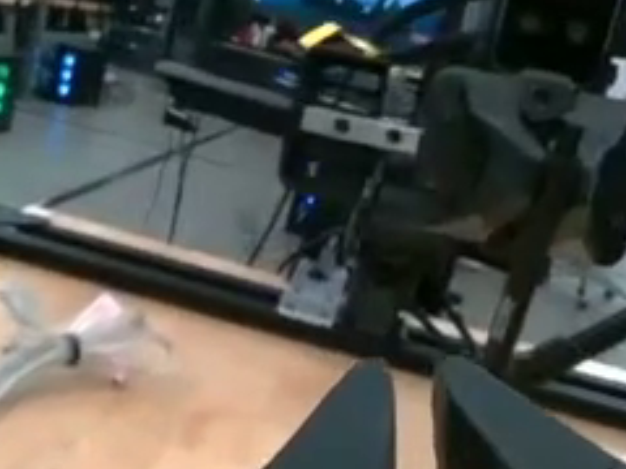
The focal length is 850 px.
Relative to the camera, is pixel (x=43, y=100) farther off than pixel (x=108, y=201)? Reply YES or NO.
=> YES
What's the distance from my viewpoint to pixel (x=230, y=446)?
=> 526 millimetres
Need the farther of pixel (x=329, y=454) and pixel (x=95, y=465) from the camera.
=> Pixel (x=95, y=465)
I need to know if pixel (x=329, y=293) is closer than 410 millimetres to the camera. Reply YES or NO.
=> NO
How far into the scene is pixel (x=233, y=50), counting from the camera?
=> 1415 millimetres
